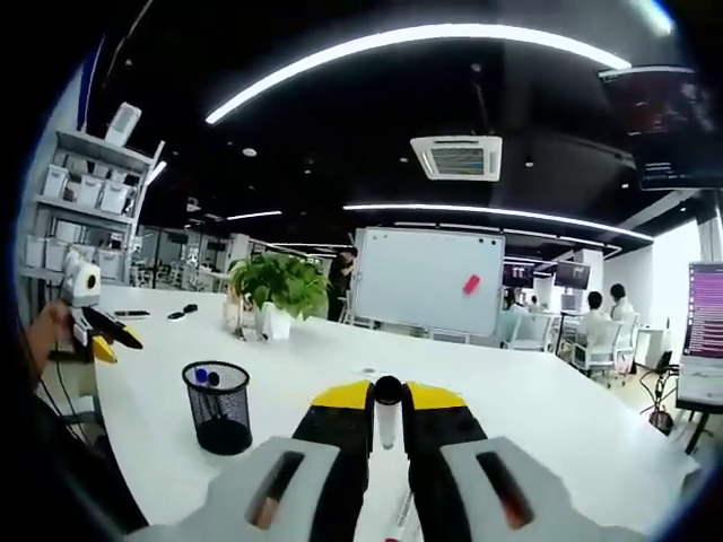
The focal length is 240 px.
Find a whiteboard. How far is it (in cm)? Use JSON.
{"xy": [425, 282], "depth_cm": 142.9}
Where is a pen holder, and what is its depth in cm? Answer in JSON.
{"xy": [217, 403], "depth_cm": 18.6}
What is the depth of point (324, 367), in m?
0.593
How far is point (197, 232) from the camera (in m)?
4.658
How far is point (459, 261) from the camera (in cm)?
136.2
